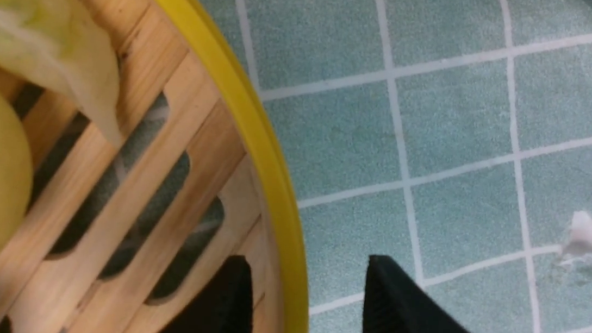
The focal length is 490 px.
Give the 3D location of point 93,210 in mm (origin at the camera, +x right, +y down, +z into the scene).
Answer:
(-57, 12, 139)

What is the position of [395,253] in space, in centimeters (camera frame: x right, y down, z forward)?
(3.6, 3.2, 17.6)

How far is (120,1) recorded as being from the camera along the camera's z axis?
125 mm

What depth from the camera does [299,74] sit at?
0.162 metres

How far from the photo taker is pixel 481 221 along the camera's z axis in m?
0.183

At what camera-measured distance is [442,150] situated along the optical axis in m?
0.175

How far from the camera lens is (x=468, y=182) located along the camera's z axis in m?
0.179

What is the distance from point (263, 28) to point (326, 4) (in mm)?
23

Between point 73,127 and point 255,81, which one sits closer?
point 73,127

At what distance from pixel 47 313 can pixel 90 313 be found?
10mm

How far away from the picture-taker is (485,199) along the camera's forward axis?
0.182m

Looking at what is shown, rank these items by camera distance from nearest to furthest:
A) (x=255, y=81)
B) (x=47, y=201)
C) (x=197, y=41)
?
(x=197, y=41) → (x=47, y=201) → (x=255, y=81)

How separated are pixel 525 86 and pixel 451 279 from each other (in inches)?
3.00

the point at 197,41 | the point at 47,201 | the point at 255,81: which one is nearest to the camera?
the point at 197,41

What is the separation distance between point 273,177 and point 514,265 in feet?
0.413

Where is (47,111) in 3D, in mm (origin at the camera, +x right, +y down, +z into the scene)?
(-62, -14, 124)

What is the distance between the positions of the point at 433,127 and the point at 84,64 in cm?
11.5

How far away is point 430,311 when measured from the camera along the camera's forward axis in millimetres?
89

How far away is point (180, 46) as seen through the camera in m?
0.129

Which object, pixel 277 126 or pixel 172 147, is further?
pixel 277 126

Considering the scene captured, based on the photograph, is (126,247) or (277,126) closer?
(126,247)

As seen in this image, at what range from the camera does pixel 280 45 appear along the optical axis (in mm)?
160
